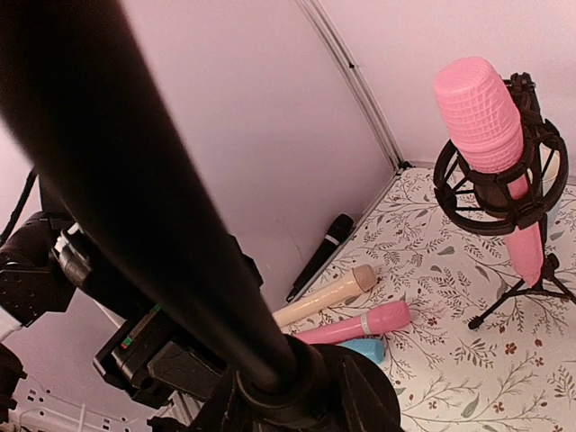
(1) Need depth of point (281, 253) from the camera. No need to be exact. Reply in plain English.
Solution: Approximately 0.66 meters.
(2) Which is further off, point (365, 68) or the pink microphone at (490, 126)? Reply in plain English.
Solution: Point (365, 68) is further.
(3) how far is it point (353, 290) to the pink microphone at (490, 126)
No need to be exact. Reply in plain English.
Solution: Straight line: 0.42 meters.
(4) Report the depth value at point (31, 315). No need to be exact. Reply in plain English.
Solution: Estimated at 0.16 meters.
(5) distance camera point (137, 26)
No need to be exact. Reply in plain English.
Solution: Depth: 0.42 meters.
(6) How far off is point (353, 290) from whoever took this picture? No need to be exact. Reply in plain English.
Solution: It's 0.51 meters away.
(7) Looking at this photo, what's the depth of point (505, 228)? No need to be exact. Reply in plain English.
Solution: That's 0.14 meters.
